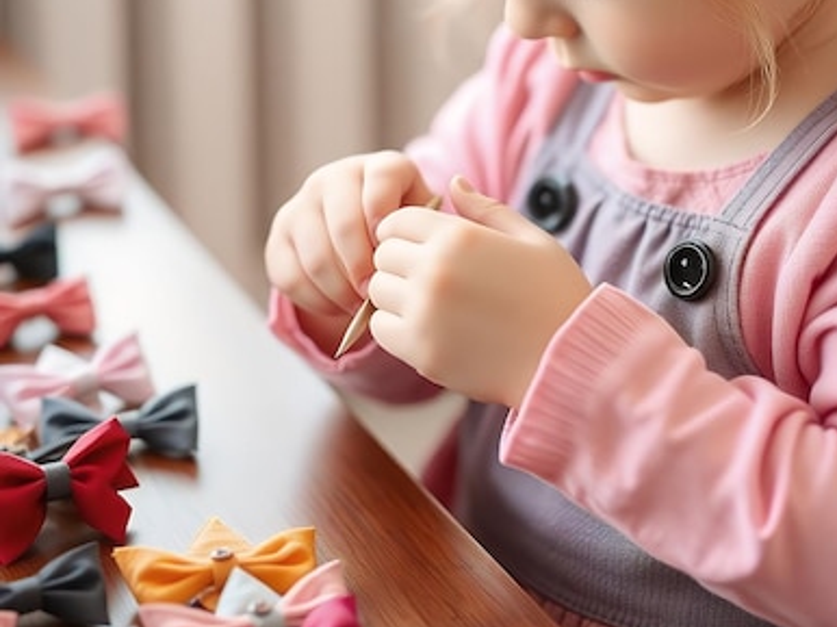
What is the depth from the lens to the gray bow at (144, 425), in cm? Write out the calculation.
Edges: (38, 427), (198, 420)
True span parallel to the image plane ≈ 7.2 cm
Apparent span = sqrt((198 - 38)^2 + (427 - 420)^2) = 160 px
Focal length ≈ 1840 px
Distance = focal length * true span / apparent span = 1840 * 7.2 / 160 = 82.8 cm
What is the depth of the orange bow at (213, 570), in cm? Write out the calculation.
Edges: (124, 581), (316, 540)
True span parallel to the image plane ≈ 7.5 cm
Apparent span = sqrt((316 - 124)^2 + (581 - 540)^2) = 196 px
Distance = focal length * true span / apparent span = 1840 * 7.5 / 196 = 70.4 cm
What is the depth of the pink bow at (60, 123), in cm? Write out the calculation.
Edges: (11, 127), (125, 116)
True span parallel to the image plane ≈ 8.0 cm
Apparent span = sqrt((125 - 11)^2 + (127 - 116)^2) = 115 px
Distance = focal length * true span / apparent span = 1840 * 8.0 / 115 = 128.0 cm
